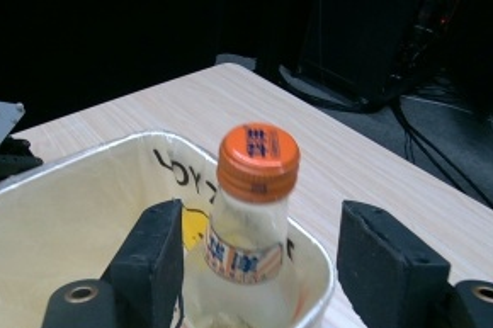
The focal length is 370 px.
Prompt: Does the orange cap have a width larger than 1 centimeter? Answer yes or no.
Response: yes

Prompt: What's the camera depth reading for the orange cap?
Response: Looks like 11.8 centimeters.

Prompt: Estimate the distance from the camera to the bottle.
Response: That's 15.5 centimeters.

